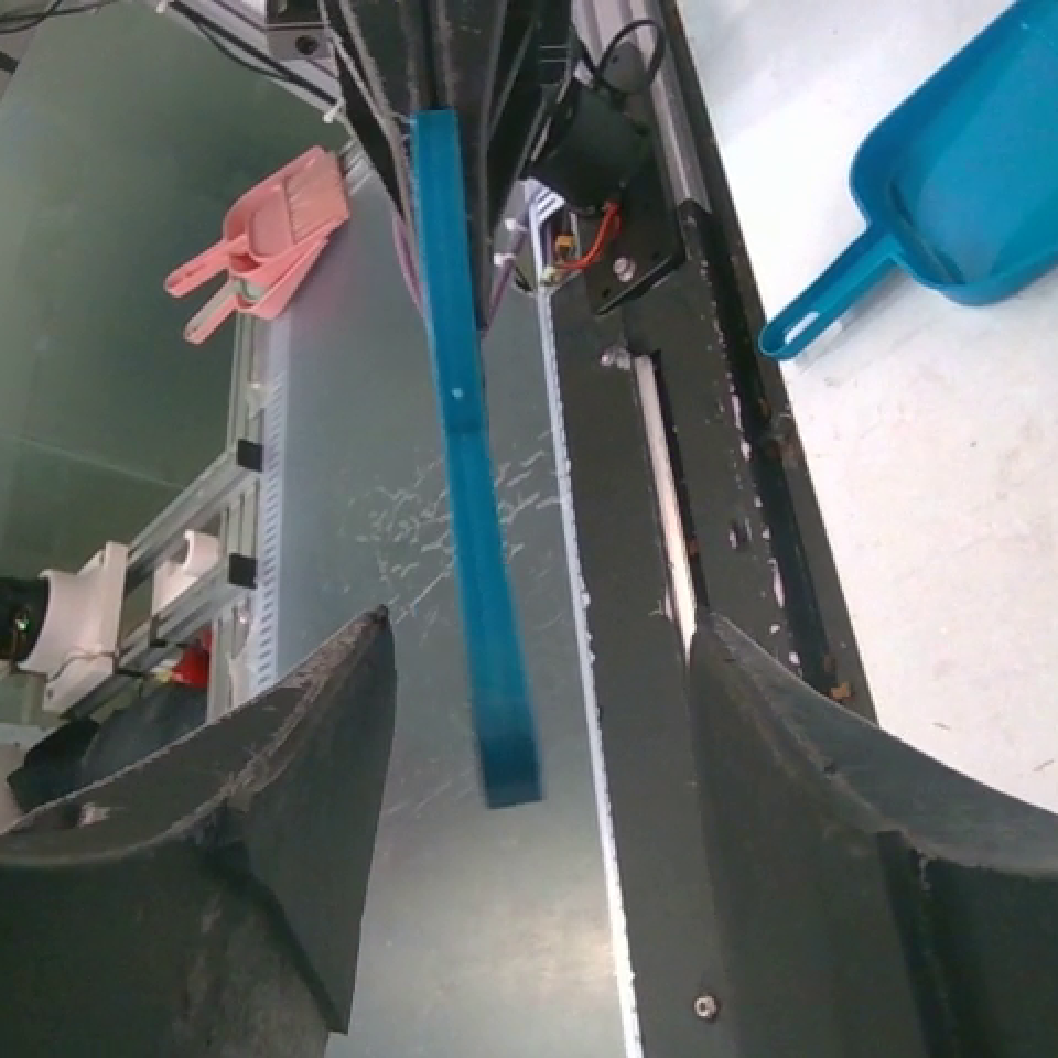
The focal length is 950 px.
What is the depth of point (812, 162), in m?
0.498
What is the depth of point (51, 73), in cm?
122.7
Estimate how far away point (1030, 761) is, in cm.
34.3
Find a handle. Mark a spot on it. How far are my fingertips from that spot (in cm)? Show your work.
Where the fingertips would meet: at (539, 637), depth ~ 14.9 cm
Handle: at (862, 263), depth ~ 43.5 cm
Forward = object depth - fingertip depth = 43.5 - 14.9 = 28.6 cm
Right of the fingertips ~ 14.5 cm
Down from the fingertips ~ -13.9 cm
Distance = sqrt(forward**2 + right**2 + down**2) = sqrt(28.6**2 + 14.5**2 + (-13.9)**2) = 34.9 cm
